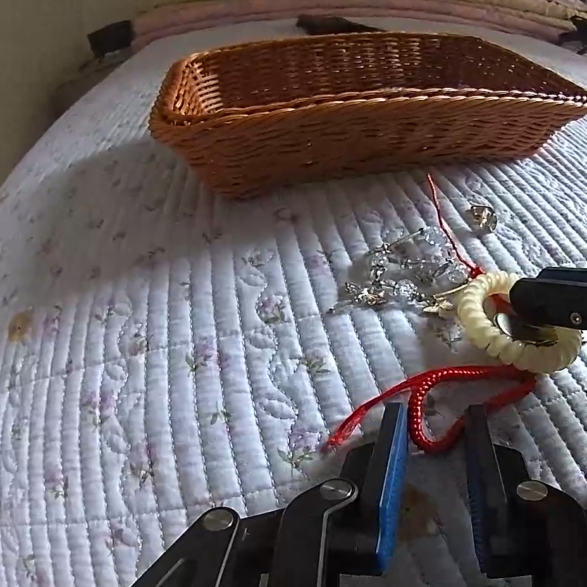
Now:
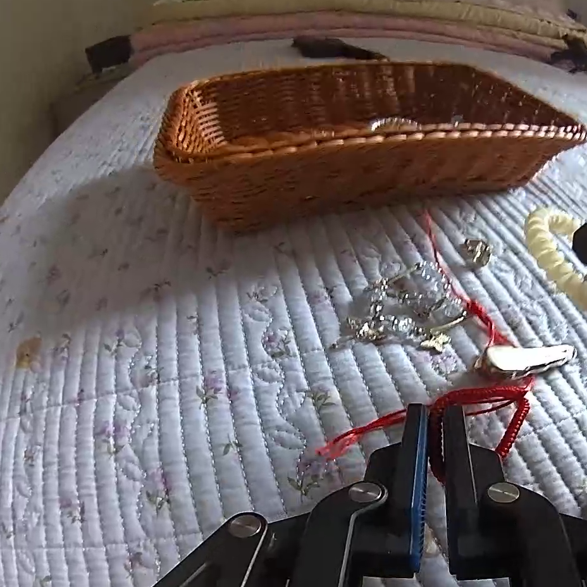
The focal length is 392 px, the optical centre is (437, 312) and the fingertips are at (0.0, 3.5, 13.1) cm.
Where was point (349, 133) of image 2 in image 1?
[350, 94]
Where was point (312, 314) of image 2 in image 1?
[310, 279]
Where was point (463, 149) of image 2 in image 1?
[468, 114]
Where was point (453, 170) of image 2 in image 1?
[458, 137]
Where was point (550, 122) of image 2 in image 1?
[559, 91]
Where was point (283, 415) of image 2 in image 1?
[274, 382]
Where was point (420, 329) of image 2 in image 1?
[422, 294]
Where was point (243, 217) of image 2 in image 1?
[241, 182]
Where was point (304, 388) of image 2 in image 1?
[298, 355]
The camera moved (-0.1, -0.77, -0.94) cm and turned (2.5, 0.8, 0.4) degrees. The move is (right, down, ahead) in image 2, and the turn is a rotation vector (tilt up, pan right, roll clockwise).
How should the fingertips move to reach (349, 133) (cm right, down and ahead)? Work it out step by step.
In image 1: (350, 94)
Lens distortion: too large to triangulate
Estimated depth ≈ 17.2 cm
Right of the camera ≈ -4.3 cm
Down from the camera ≈ -8.7 cm
Offset = (right, down, depth) − fingertips = (-4.3, -8.7, 17.2) − (0.0, 3.5, 13.1) = (-4.3, -12.2, 4.1) cm
Is that point where the fingertips would close? no
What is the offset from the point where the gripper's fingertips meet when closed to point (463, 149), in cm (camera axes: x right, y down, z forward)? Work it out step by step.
In image 1: (468, 114)
Lens distortion: too large to triangulate
Estimated depth ≈ 21.2 cm
Right of the camera ≈ 1.5 cm
Down from the camera ≈ -9.4 cm
Offset = (right, down, depth) − fingertips = (1.5, -9.4, 21.2) − (0.0, 3.5, 13.1) = (1.5, -12.9, 8.1) cm
Is that point where the fingertips would close? no
